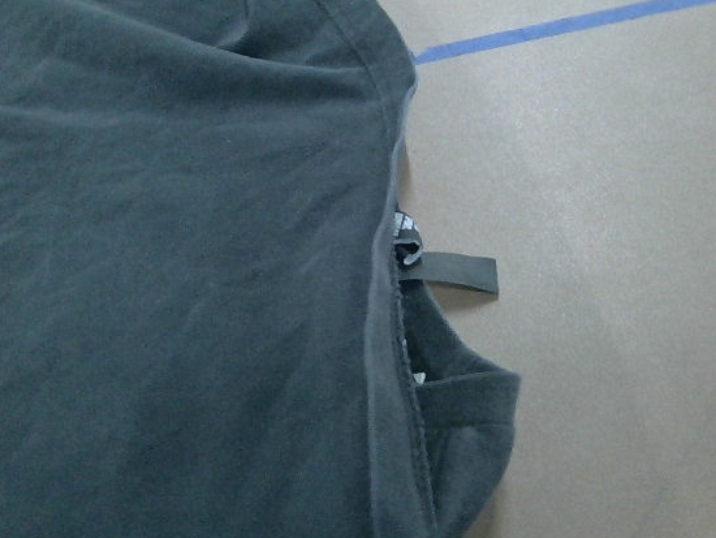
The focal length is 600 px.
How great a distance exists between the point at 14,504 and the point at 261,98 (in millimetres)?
200

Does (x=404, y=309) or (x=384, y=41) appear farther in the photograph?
(x=384, y=41)

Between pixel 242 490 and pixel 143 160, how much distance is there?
165 mm

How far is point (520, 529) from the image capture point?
18.5cm

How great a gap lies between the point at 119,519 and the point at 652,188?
0.232m

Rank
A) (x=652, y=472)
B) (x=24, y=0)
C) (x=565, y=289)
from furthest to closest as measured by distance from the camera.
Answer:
(x=24, y=0)
(x=565, y=289)
(x=652, y=472)

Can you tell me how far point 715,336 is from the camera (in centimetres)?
20.3

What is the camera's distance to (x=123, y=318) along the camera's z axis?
0.808ft

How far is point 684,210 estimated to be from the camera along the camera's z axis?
229 millimetres

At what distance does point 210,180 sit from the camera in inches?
10.86

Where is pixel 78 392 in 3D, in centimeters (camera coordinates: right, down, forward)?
(-10.7, 4.7, 23.3)

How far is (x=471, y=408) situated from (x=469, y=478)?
0.072ft

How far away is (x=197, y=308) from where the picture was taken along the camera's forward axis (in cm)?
24.2

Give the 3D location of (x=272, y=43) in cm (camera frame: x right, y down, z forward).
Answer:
(-4.4, -11.6, 30.9)

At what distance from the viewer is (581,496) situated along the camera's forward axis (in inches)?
7.36

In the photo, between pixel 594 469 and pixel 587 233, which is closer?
pixel 594 469

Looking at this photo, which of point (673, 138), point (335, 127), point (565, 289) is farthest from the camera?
point (335, 127)

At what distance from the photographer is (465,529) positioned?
0.183 m

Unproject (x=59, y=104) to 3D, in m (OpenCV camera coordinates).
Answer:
(-0.157, -0.086, 0.317)

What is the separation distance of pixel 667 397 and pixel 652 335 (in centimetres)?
2.2

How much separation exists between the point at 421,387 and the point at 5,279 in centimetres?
19.2

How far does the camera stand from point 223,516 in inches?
7.91

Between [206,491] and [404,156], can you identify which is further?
[404,156]
